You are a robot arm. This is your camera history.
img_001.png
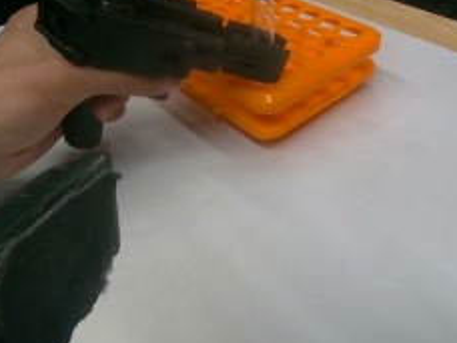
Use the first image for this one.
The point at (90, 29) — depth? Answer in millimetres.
224
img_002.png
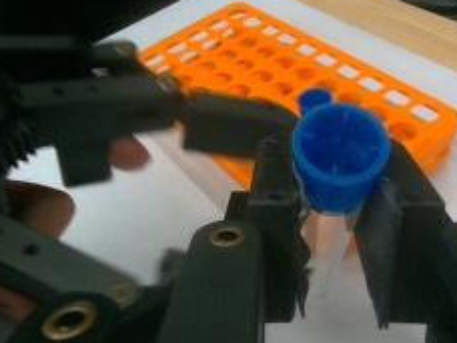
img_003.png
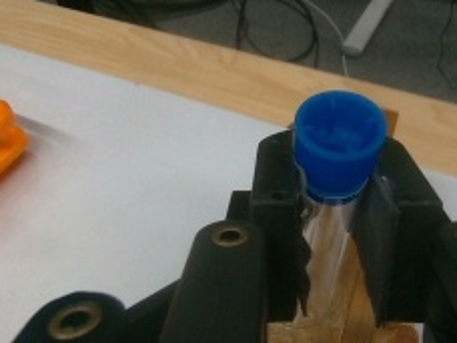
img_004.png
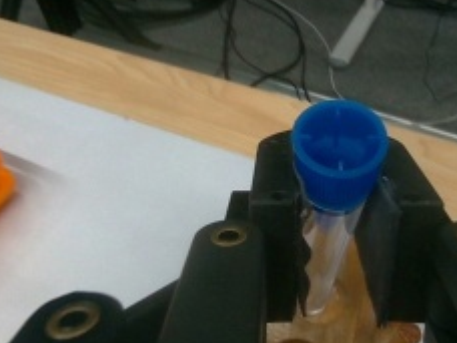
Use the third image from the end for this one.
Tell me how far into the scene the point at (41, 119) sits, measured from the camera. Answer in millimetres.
139
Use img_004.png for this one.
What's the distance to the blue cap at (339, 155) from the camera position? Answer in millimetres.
89
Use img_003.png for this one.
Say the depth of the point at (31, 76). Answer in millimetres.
393
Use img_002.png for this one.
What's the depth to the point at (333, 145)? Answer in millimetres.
88
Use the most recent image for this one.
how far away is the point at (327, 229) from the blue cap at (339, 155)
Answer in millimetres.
16
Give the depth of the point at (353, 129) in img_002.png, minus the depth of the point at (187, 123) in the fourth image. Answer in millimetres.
-309
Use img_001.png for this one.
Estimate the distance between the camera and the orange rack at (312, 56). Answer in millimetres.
303
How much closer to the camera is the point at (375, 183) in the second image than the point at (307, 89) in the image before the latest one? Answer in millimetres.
299
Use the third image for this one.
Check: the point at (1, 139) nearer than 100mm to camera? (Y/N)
N
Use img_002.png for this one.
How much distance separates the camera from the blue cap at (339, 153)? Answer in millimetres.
89
